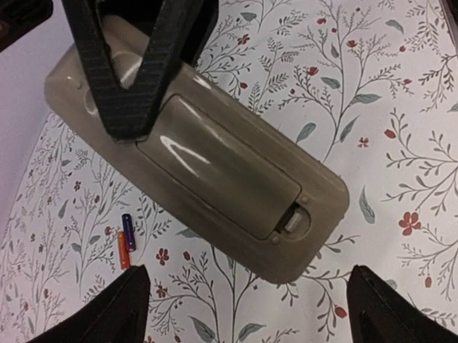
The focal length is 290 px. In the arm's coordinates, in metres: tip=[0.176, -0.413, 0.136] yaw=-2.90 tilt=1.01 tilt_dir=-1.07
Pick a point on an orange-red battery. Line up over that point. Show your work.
Orange-red battery: pixel (124, 255)
Going straight down, the gripper lands at: (312, 284)
Gap right in the image ~ -0.194 m
Gap up in the image ~ 0.025 m
Image right, in the arm's axes = (cos(yaw), sin(yaw)) = (cos(-2.90), sin(-2.90)) = (-0.971, -0.239)
Image up, in the arm's axes = (-sin(yaw), cos(yaw)) = (0.239, -0.971)
Move = gap right * image right + gap up * image up = -0.194 * (-0.971, -0.239) + 0.025 * (0.239, -0.971) = (0.194, 0.022) m
New position = tip + move = (0.176, -0.413) + (0.194, 0.022) = (0.370, -0.391) m
Distance to move = sqrt(0.194**2 + 0.022**2) = 0.195 m
Lined up before the move (within 0.02 m)? 0.195 >= 0.02, so no
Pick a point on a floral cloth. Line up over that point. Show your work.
Floral cloth: pixel (330, 41)
Going straight down, the gripper lands at: (312, 284)
Gap right in the image ~ 0.048 m
Gap up in the image ~ 0.248 m
Image right, in the arm's axes = (cos(yaw), sin(yaw)) = (cos(-2.90), sin(-2.90)) = (-0.971, -0.239)
Image up, in the arm's axes = (-sin(yaw), cos(yaw)) = (0.239, -0.971)
Move = gap right * image right + gap up * image up = 0.048 * (-0.971, -0.239) + 0.248 * (0.239, -0.971) = (0.013, -0.252) m
New position = tip + move = (0.176, -0.413) + (0.013, -0.252) = (0.189, -0.665) m
Distance to move = sqrt(0.013**2 + (-0.252)**2) = 0.252 m
Lined up before the move (within 0.02 m)? 0.252 >= 0.02, so no
